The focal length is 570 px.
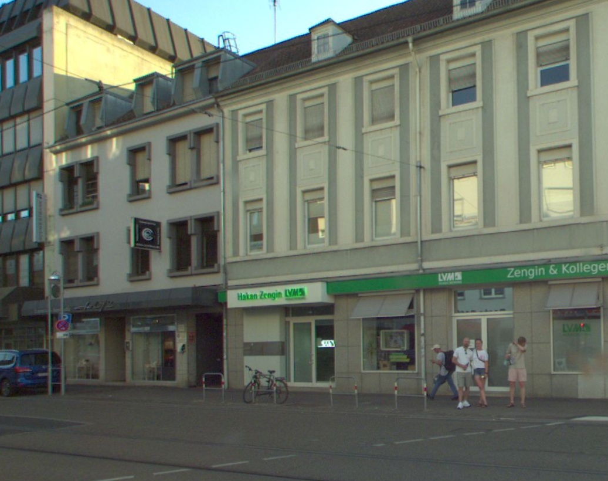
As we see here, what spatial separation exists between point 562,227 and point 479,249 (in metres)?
2.61

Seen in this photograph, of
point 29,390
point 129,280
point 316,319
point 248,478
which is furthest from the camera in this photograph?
point 129,280

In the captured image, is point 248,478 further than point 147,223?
No

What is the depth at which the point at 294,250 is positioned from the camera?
2137 centimetres

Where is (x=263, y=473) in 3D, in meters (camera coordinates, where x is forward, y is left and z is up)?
(7.31, 0.51, -2.92)

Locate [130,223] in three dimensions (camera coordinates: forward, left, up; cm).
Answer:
(2773, 701, 53)

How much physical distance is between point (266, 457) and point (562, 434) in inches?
198

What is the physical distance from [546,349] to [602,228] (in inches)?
143

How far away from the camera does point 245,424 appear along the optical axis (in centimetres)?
1270

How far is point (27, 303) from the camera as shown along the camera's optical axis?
31.2m

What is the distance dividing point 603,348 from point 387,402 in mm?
6363

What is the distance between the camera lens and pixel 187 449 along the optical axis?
9.56 m

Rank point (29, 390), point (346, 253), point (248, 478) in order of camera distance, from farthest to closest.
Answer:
point (29, 390) > point (346, 253) > point (248, 478)

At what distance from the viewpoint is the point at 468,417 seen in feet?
39.4

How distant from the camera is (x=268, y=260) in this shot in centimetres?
2203

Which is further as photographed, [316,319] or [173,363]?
[173,363]

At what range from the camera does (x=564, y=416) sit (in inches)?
446

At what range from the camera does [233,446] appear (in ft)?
31.5

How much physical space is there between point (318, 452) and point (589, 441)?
4.34m

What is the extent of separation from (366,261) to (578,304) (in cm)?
750

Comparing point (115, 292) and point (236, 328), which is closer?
point (236, 328)

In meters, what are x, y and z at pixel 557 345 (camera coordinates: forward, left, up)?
(14.45, -6.95, -2.77)

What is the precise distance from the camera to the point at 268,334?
71.0ft
